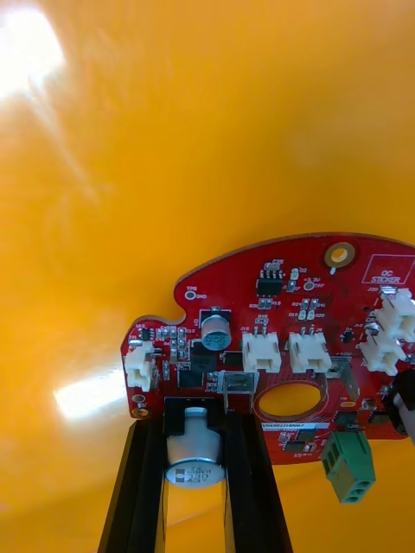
> Has the spot at pixel (18, 314) got more than 0.2 metres of space between it and the camera? Reply YES or NO.
NO
> How long would a straight line from the spot at pixel (309, 178) to the spot at pixel (316, 196) be in meters?
0.006 metres
> Can you tell if the spot at pixel (99, 181) is more than 0.2 metres away from the camera? Reply YES or NO.
NO
> Are the camera and the spot at pixel (309, 178) separated by more than 0.04 metres? Reply YES or NO.
YES
